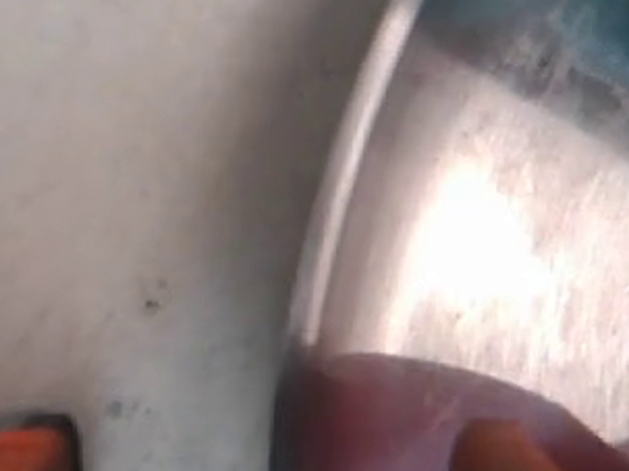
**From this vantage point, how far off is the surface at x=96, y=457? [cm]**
About 12.0 centimeters.

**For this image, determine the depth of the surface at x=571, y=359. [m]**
Its depth is about 0.135 meters.

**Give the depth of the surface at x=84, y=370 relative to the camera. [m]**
The surface at x=84, y=370 sits about 0.117 meters away.

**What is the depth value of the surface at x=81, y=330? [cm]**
11.6 centimeters.

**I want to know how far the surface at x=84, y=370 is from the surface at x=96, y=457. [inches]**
Estimated: 0.4 inches.

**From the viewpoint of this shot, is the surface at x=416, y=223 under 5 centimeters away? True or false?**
false

